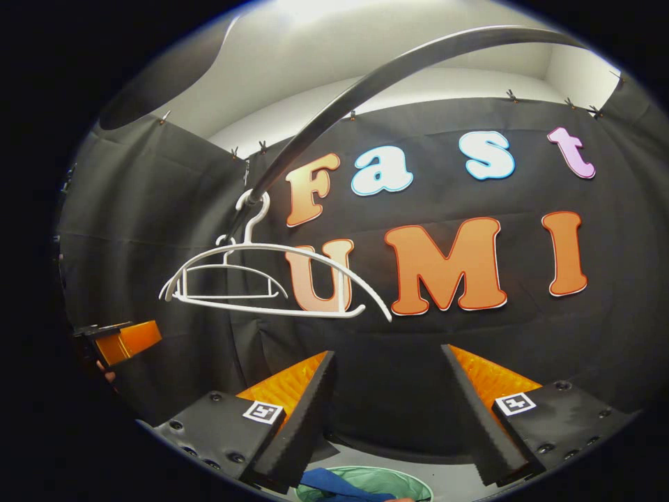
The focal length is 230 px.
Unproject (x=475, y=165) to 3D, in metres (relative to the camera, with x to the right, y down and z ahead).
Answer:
(0.466, -0.344, 0.602)

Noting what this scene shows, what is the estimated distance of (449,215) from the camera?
63.0 centimetres

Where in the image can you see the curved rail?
(378,77)

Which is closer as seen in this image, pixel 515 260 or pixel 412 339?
pixel 515 260

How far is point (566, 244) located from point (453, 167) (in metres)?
0.489

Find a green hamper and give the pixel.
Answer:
(378, 480)

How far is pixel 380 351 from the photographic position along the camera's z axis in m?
0.690

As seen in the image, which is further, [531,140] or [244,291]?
[244,291]

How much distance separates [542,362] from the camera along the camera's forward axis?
372 mm

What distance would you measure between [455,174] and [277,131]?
1563 millimetres

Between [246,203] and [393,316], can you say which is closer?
[246,203]

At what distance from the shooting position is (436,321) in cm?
60.0

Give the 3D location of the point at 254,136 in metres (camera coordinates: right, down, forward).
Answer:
(-0.808, -1.196, 1.756)

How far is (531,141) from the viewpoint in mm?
486

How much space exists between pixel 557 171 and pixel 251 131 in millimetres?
2366

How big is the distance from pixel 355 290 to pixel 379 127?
2.614 ft

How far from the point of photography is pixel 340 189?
87.6 centimetres

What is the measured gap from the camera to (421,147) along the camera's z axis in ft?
2.374

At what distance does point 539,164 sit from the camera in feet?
1.542
